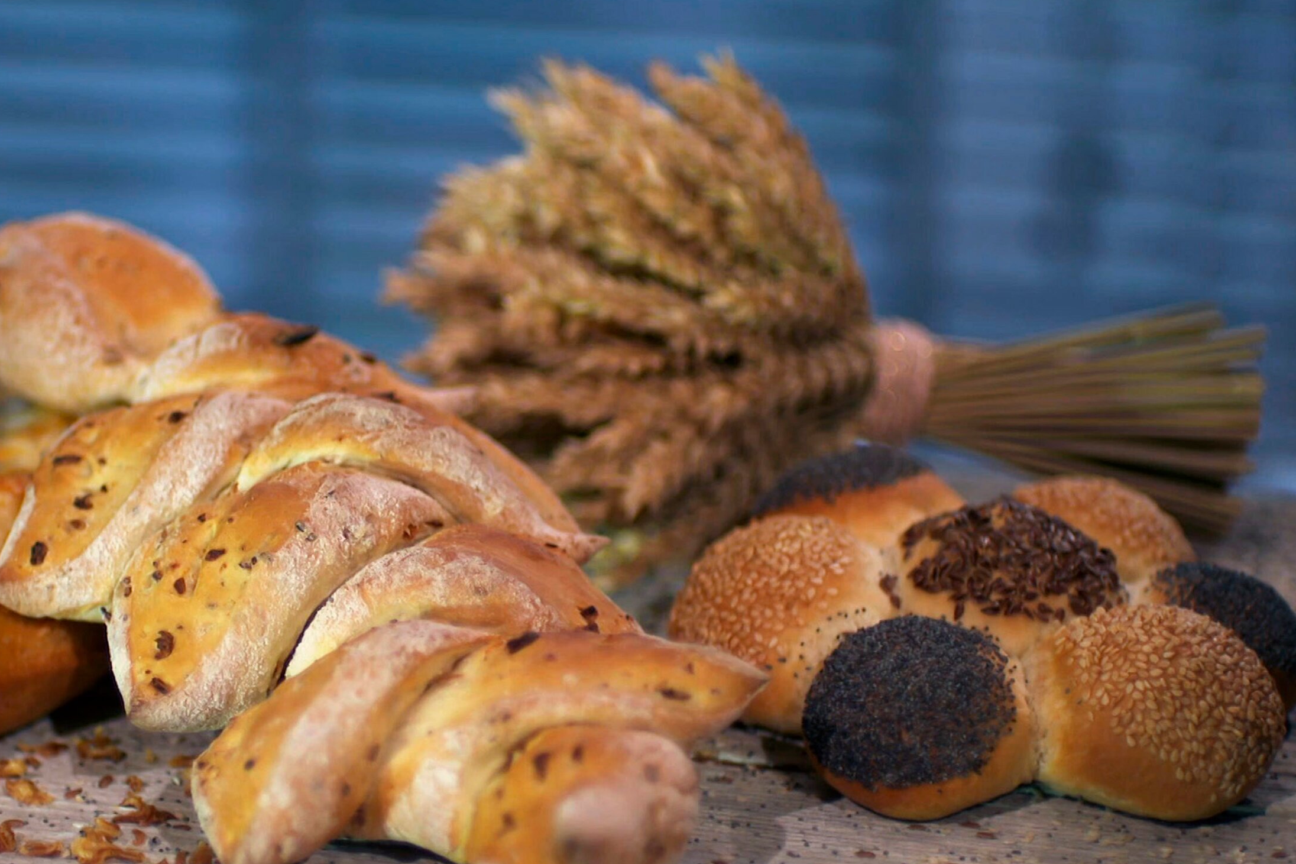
Depth ordering question: the wheat stem bundle in front of pixel <841, 577> relative to the camera?
Answer:
No.
Depth ordering question: pixel <1120, 370> in front of the dark seed topped bun seen at <1013, 562> relative to the camera?
Answer:
No.
what is distance of the braided bread loaf seen at <335, 584> to the camera
Answer:
53 centimetres.
From the camera, how far is pixel <1094, 698>?
Answer:
55 centimetres.
30 centimetres: is pixel <346, 599> farther than that from the camera?
Answer:
Yes.
Distance from pixel <1094, 698> to the braided bread loaf seen at <335, 584>?
Answer:
21 centimetres.
